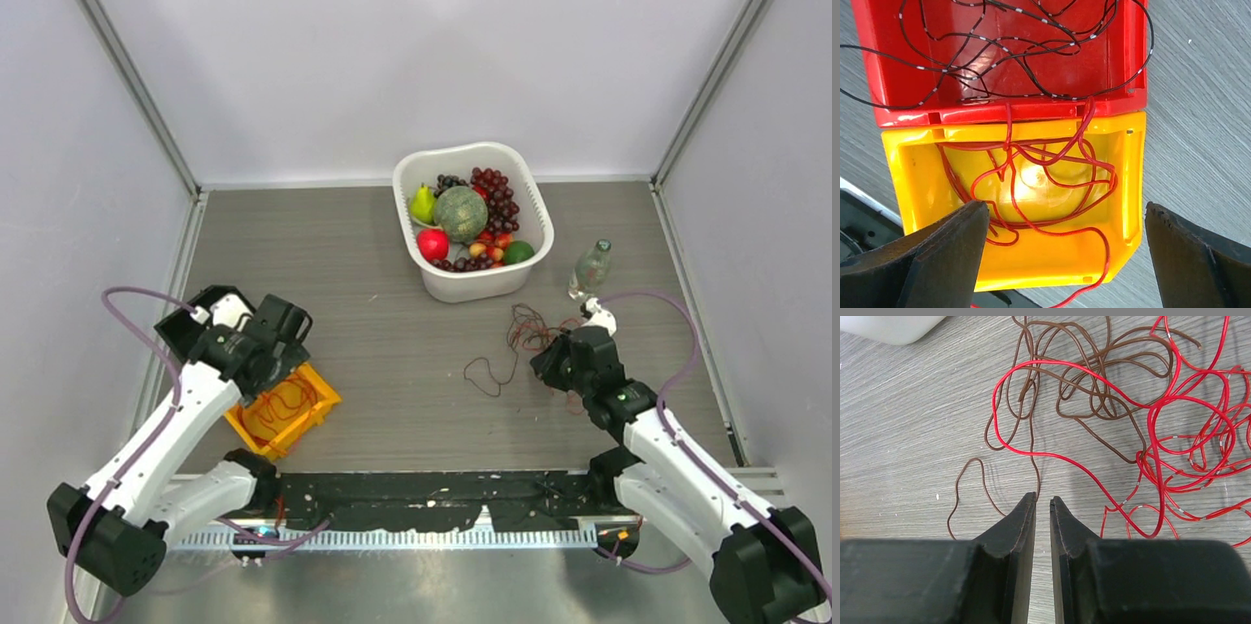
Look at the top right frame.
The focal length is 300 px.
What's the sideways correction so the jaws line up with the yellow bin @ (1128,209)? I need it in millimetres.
Roughly 49 mm to the right for the yellow bin @ (1128,209).

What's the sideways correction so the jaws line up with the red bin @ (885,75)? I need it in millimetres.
Roughly 104 mm to the left for the red bin @ (885,75).

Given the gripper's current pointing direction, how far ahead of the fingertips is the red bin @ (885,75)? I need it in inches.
Still 2.8 in.

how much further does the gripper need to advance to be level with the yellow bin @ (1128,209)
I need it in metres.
0.048 m more.

